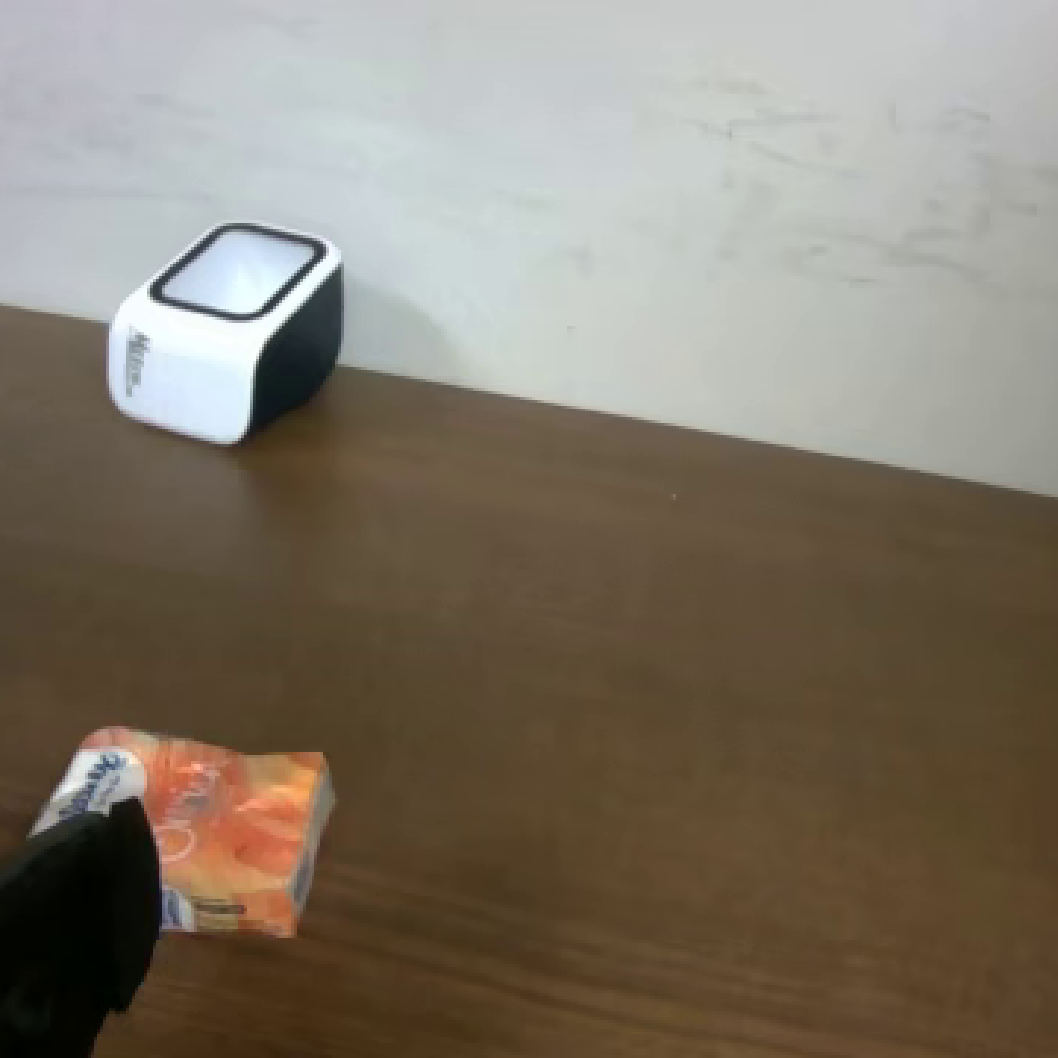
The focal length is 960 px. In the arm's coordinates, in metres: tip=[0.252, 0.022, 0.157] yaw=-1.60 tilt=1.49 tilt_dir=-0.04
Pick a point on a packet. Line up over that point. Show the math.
Packet: at (239, 809)
Spot straight below the gripper: below the image
Offset right in the image ≈ -0.089 m
Offset up in the image ≈ 0.133 m
Image right, in the arm's axes = (cos(yaw), sin(yaw)) = (cos(-1.60), sin(-1.60)) = (-0.029, -1.000)
Image up, in the arm's axes = (-sin(yaw), cos(yaw)) = (1.000, -0.029)
Move = offset right × image right + offset up × image up = -0.089 × (-0.029, -1.000) + 0.133 × (1.000, -0.029) = (0.136, 0.085) m
Target = tip + move = (0.252, 0.022) + (0.136, 0.085) = (0.388, 0.107) m
Distance to move = √(0.136² + 0.085²) = 0.160 m
Lined up to begin with (within 0.02 m)? 0.160 ≥ 0.02, so no
